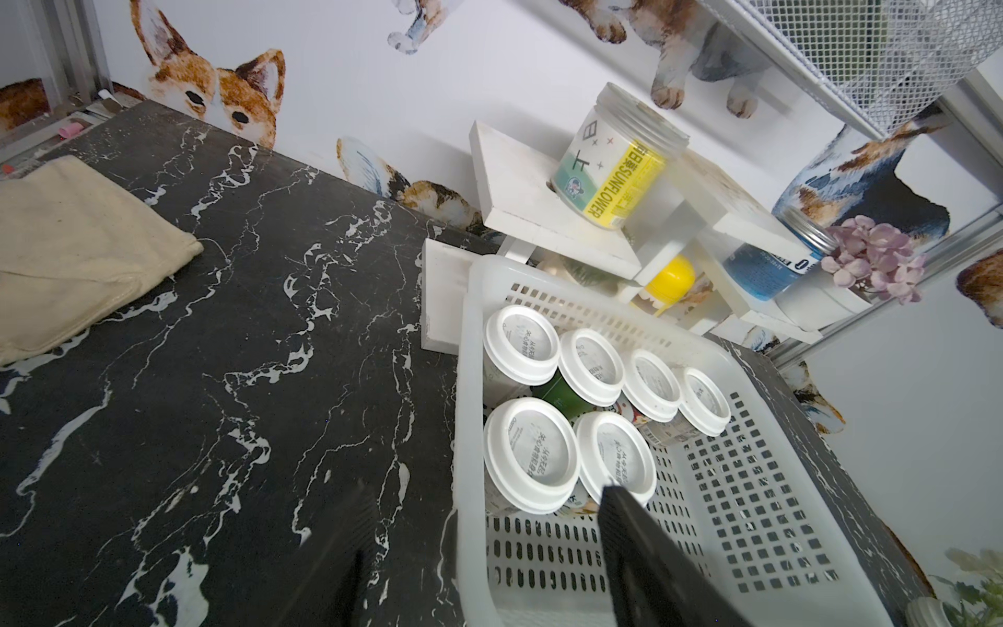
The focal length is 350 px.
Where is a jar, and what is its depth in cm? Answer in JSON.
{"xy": [625, 142], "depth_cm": 27.6}
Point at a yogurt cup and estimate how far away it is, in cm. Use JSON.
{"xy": [531, 445], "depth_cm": 23.7}
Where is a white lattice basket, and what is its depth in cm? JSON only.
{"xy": [739, 508], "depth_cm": 34.9}
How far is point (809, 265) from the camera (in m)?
0.370
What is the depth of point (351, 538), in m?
0.079
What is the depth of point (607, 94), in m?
0.281
